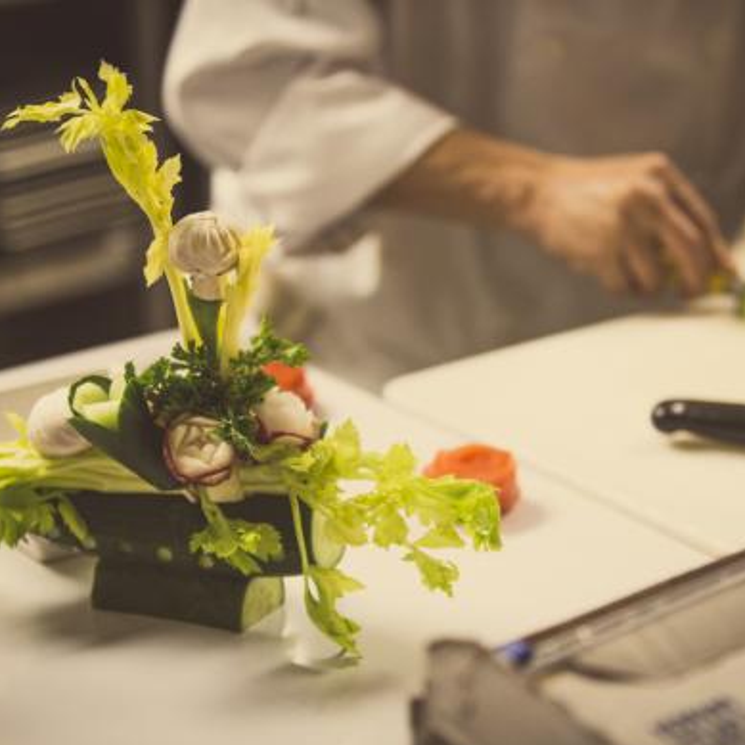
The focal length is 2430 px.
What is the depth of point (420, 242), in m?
2.045
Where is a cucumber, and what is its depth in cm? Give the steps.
Location: (186, 519)
Opposite edges: (83, 519), (343, 546)
Apparent span = √((343 - 83)² + (546 - 519)²) = 261 px
Real span ≈ 13.5 cm
Distance from the camera = focal length · real span / apparent span = 2430 · 13.5 / 261 = 125.7 cm
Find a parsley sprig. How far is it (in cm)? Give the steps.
Location: (219, 385)
Opposite edges: (148, 399), (305, 362)
Apparent span = √((305 - 148)² + (399 - 362)²) = 161 px
Real span ≈ 8.0 cm
Distance from the camera = focal length · real span / apparent span = 2430 · 8.0 / 161 = 120.7 cm
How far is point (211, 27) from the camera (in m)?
1.774
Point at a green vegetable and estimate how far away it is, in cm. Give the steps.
Location: (123, 165)
Opposite edges: (75, 79), (198, 339)
Apparent span = √((198 - 75)² + (339 - 79)²) = 288 px
Real span ≈ 14.2 cm
Distance from the camera = focal length · real span / apparent span = 2430 · 14.2 / 288 = 119.8 cm
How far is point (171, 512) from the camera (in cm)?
125.0
